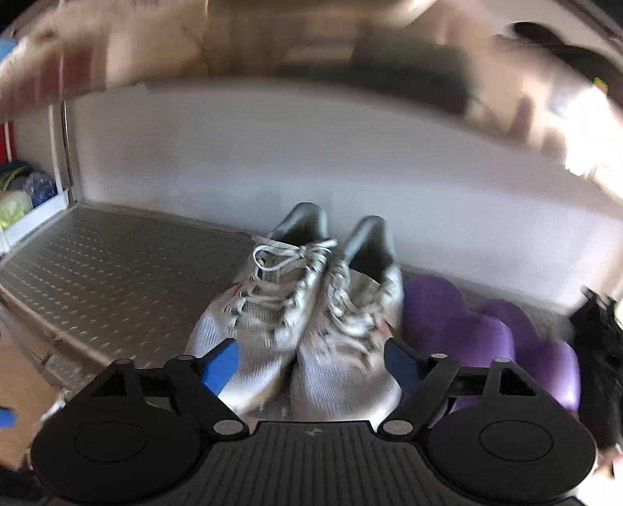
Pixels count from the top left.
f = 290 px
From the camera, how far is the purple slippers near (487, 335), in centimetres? About 21 centimetres from the camera.
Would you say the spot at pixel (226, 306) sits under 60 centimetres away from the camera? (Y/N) Y.
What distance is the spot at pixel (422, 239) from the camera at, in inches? Close to 16 inches.
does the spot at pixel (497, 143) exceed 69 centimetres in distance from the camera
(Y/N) N.
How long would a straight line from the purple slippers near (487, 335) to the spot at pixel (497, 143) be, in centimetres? ~25 centimetres
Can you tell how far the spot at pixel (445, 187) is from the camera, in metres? 0.35 metres, roughly.
